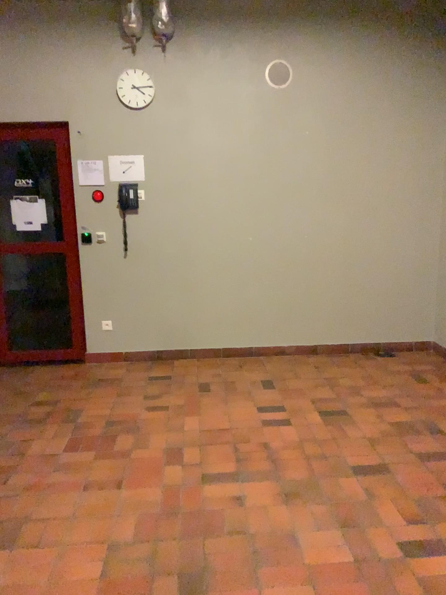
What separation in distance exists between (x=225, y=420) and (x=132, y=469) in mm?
786

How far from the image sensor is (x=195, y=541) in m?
2.13

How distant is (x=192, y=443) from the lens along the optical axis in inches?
117

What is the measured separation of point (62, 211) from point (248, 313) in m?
1.87

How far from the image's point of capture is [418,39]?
4.18 metres

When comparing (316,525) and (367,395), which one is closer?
(316,525)

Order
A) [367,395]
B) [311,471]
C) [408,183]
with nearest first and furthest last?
[311,471] → [367,395] → [408,183]

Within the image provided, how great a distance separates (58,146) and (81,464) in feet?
8.77

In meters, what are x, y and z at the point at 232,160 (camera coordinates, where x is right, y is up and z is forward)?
(0.09, 1.13, 4.27)

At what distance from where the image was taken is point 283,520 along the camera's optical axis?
2.26 m

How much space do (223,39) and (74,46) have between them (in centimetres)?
121

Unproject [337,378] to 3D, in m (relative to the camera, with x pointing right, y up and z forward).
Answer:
(0.92, -0.70, 3.96)

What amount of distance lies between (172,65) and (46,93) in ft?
3.48

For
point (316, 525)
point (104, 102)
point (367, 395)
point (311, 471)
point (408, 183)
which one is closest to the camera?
point (316, 525)

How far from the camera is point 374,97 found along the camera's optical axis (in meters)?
4.23

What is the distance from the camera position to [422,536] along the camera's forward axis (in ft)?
6.98

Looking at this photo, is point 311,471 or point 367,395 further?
point 367,395

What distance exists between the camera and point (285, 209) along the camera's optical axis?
438 cm

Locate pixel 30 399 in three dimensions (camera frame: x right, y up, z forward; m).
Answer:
(-1.42, -0.80, 3.66)

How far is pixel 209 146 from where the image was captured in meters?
4.24

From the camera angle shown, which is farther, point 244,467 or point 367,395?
point 367,395

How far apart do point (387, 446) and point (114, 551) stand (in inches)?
64.9

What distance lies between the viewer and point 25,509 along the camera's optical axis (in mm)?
2365
